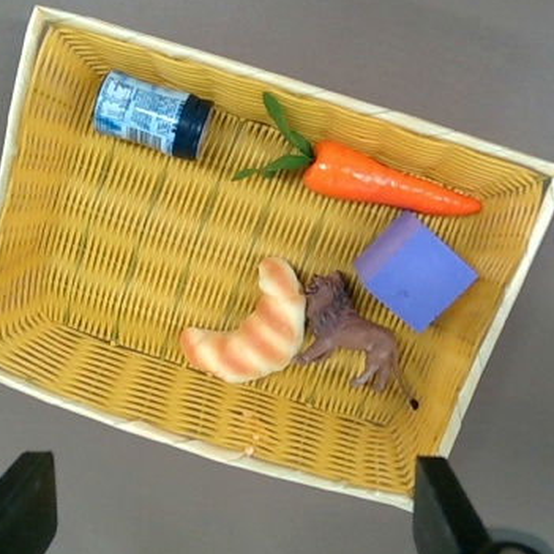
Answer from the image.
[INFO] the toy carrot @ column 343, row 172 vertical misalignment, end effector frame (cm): 8.1 up
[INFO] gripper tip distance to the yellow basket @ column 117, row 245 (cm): 37.4
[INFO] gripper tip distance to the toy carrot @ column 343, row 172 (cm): 31.7
